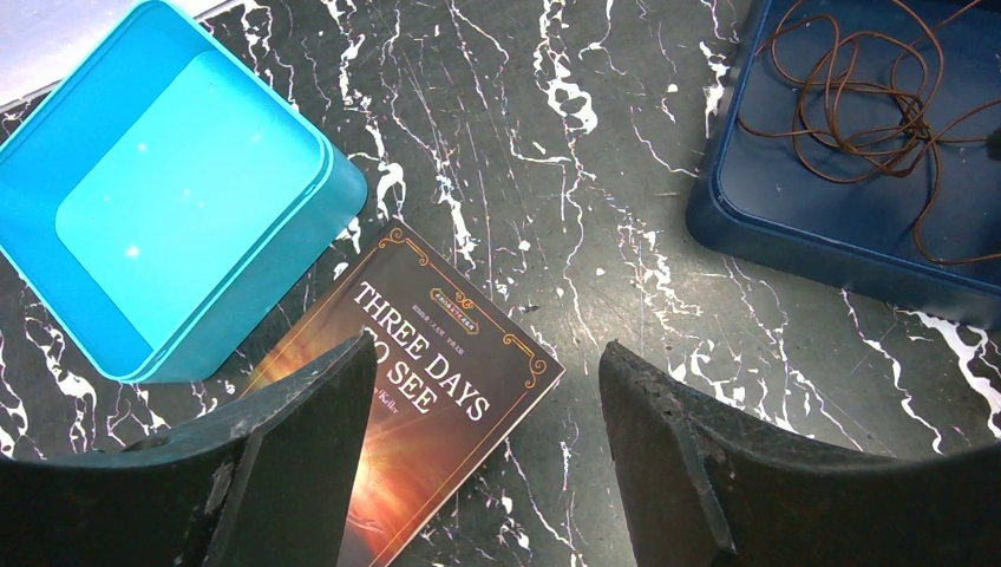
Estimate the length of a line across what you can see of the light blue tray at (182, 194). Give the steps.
Physical span ≈ 19.8 cm
Edges: (54, 316), (266, 85)
Span in pixels = √((266 − 54)² + (316 − 85)²) = 314 px
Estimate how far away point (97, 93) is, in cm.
34.2
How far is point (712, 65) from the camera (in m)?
0.318
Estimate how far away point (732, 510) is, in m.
0.068
